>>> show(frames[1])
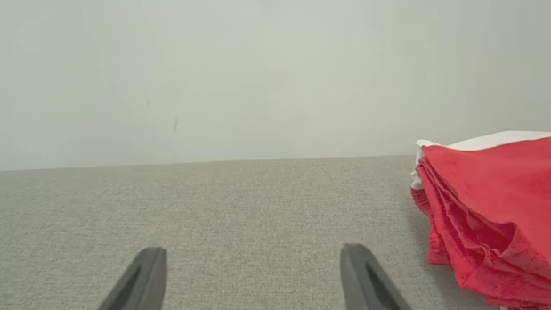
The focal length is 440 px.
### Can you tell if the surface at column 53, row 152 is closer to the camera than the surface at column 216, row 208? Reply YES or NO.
NO

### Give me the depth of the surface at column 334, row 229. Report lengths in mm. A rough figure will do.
323 millimetres

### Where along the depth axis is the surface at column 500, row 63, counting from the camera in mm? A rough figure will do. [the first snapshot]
617 millimetres

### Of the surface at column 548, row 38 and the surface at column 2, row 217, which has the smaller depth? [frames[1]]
the surface at column 2, row 217

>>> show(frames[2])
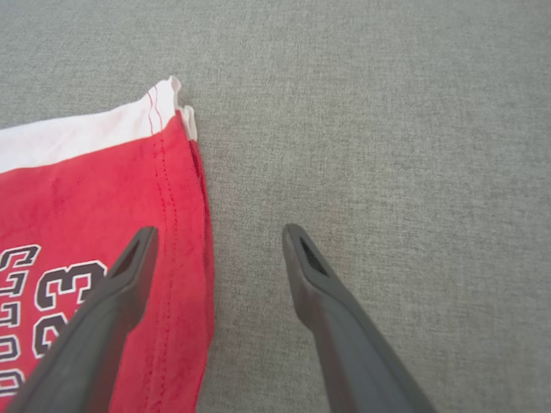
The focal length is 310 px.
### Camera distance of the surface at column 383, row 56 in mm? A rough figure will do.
167 millimetres

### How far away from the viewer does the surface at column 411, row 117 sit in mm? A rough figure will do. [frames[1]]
640 millimetres

